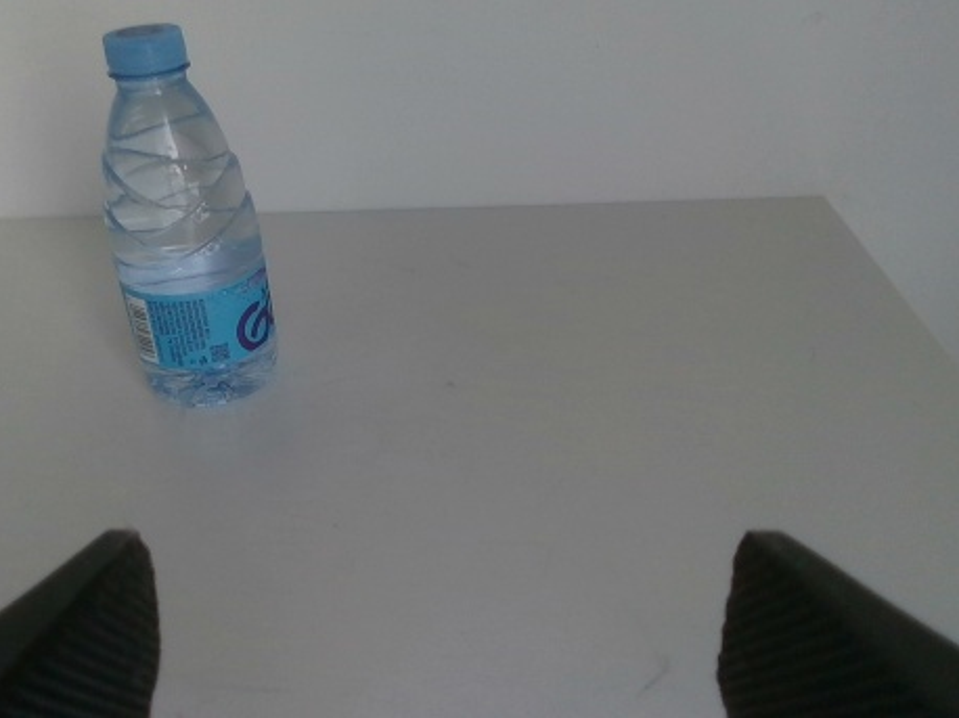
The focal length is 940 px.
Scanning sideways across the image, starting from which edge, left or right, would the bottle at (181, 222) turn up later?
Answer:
Right.
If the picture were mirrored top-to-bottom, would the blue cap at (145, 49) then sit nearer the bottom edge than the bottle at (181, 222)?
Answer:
Yes.
